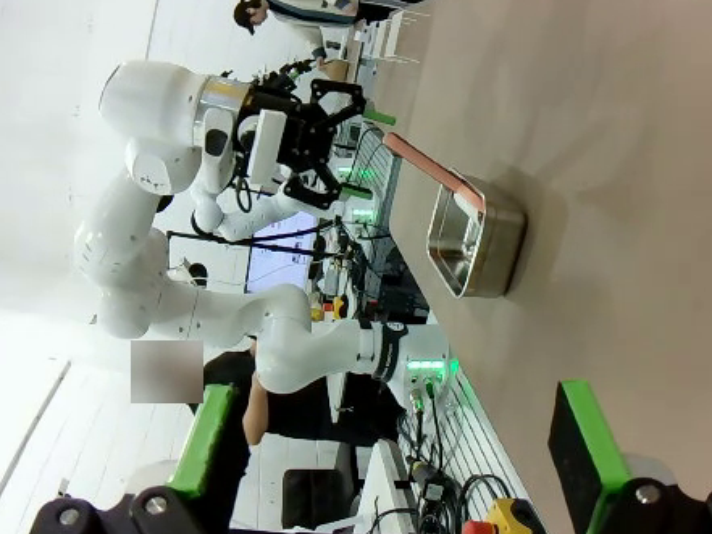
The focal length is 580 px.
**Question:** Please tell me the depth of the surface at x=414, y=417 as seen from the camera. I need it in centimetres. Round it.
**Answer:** Close to 131 cm.

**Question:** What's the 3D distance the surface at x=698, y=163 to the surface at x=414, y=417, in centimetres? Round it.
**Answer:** approx 103 cm

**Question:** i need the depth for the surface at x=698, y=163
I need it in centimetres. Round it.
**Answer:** 37 cm, roughly.

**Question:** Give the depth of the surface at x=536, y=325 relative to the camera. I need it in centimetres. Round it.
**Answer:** Maybe 58 cm.

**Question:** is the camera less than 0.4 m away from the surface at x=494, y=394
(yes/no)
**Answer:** no

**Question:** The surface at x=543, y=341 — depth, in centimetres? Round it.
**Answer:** Roughly 56 cm.

